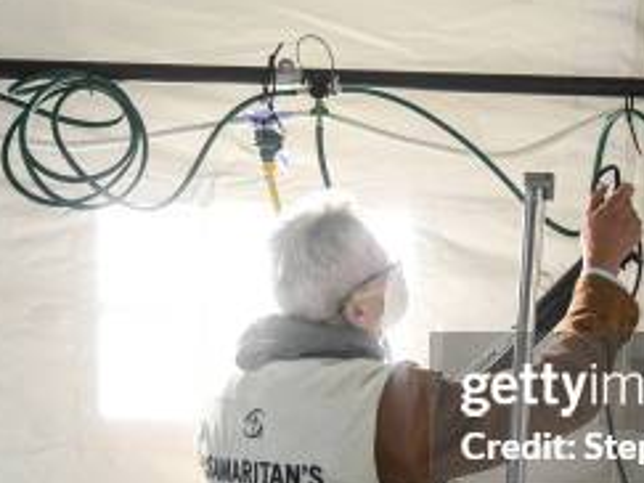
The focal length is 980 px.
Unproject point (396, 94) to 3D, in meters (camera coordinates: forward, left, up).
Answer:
(1.75, -0.13, 0.26)

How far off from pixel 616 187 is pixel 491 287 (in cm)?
42

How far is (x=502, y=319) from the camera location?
1832 millimetres

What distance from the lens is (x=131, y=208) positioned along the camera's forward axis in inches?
68.0

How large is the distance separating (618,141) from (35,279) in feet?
3.57

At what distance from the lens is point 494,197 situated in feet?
5.89

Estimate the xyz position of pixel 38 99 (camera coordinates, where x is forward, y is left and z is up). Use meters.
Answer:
(1.60, 0.47, 0.23)

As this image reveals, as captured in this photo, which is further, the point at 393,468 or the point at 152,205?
the point at 152,205

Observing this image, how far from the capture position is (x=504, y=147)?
1.78 m

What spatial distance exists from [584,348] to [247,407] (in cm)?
46

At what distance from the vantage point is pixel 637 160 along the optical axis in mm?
1819

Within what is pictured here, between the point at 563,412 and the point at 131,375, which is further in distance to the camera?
the point at 131,375

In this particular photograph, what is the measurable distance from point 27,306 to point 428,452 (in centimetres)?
84

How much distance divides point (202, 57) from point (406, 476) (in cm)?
82

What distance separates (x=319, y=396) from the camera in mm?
1312

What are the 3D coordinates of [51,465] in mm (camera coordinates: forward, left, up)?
(1793, 498, -412)

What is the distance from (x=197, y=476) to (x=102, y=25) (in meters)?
0.84

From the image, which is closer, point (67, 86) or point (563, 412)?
point (563, 412)

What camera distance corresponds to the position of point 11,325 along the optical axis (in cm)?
175

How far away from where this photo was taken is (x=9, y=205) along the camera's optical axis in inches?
67.6

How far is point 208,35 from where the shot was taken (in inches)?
67.0
